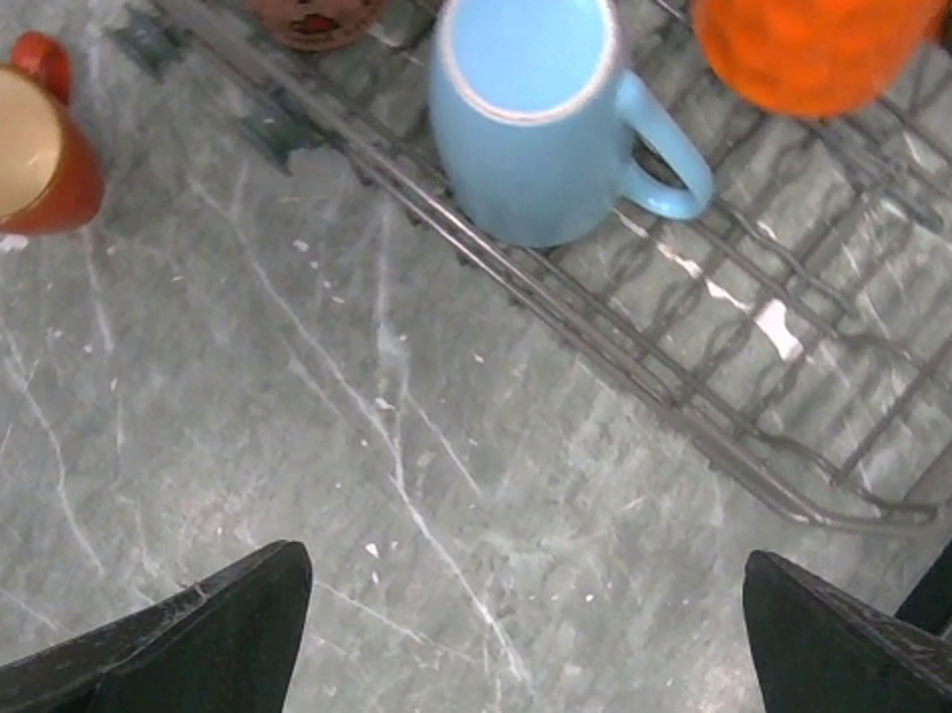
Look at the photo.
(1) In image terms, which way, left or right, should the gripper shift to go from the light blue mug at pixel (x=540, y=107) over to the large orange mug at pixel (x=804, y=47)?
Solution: right
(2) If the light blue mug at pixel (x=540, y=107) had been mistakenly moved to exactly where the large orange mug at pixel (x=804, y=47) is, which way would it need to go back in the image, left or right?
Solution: left
